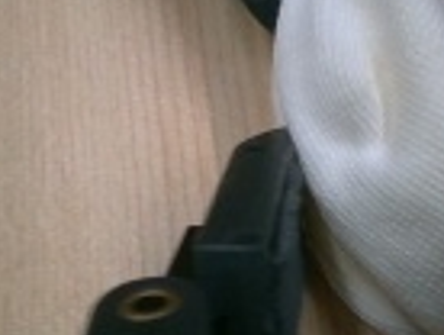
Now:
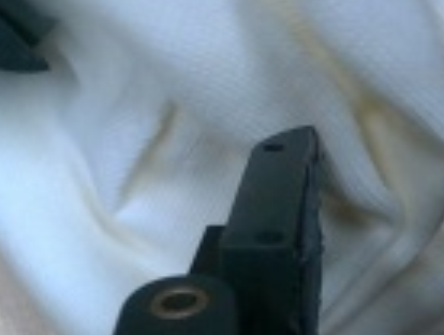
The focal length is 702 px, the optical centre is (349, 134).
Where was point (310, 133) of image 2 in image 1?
moved
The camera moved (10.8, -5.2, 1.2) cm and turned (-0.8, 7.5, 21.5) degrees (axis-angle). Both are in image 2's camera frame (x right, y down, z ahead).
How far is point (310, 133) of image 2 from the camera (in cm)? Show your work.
In image 1: it moved, so can't triangulate
Estimated depth ~ 8.6 cm
